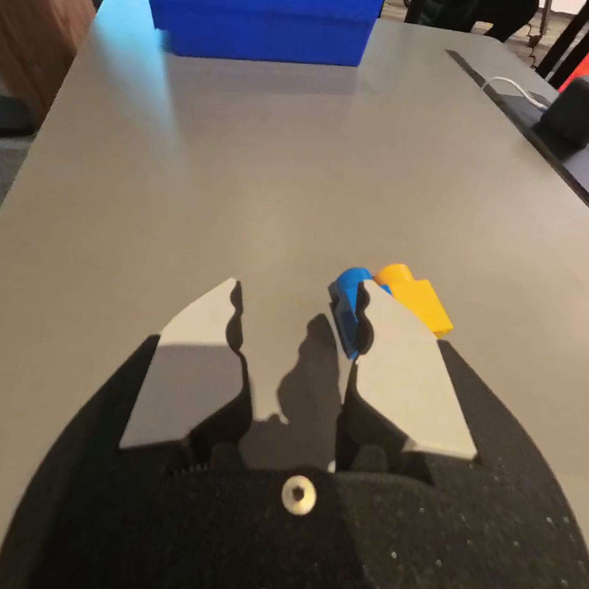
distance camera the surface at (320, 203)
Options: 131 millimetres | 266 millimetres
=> 266 millimetres
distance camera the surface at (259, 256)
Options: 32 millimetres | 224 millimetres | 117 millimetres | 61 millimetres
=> 224 millimetres
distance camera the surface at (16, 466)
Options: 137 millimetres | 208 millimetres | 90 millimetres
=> 137 millimetres
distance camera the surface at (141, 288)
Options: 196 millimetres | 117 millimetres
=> 196 millimetres
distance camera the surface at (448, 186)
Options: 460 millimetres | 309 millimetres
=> 309 millimetres
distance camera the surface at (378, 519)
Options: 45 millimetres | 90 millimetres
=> 45 millimetres
